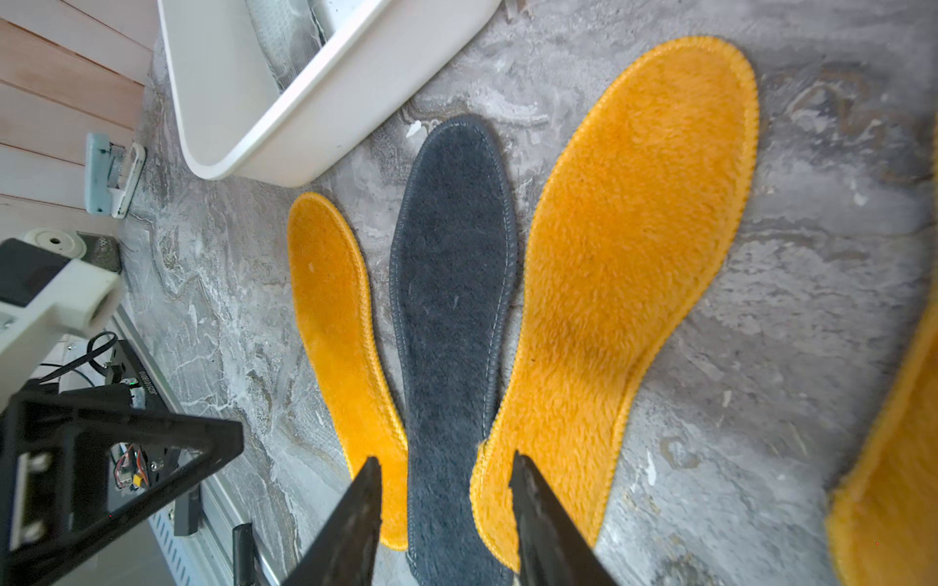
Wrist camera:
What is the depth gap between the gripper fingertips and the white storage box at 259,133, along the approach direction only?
0.133 meters
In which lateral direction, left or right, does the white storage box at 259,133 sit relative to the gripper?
Left
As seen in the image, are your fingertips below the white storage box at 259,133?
Yes
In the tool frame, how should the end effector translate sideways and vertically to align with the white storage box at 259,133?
0.107 meters left, then 0.079 meters up
